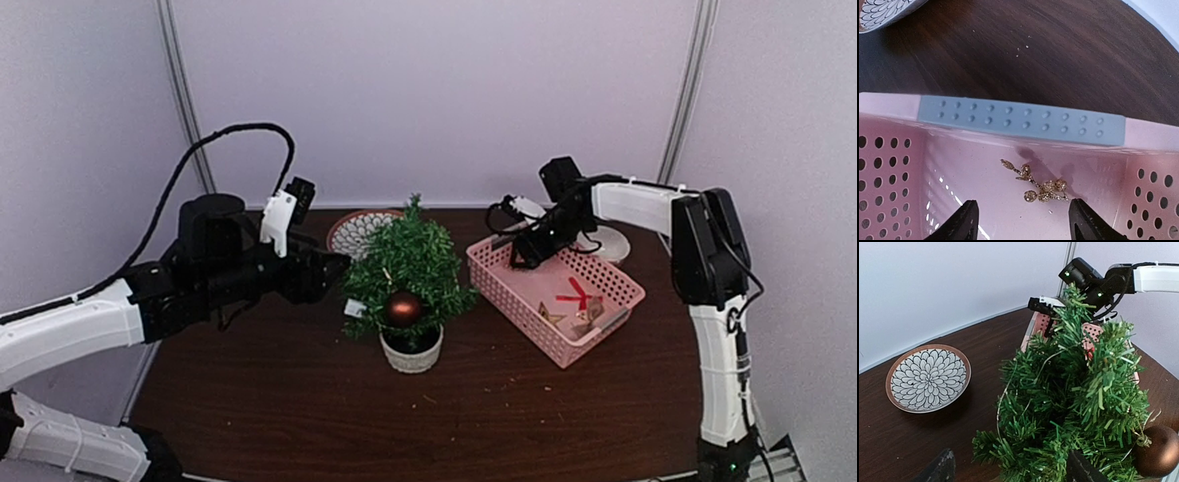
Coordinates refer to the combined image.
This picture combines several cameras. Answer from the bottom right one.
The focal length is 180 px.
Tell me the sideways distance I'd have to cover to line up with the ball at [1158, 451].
My estimate is 11cm to the right.
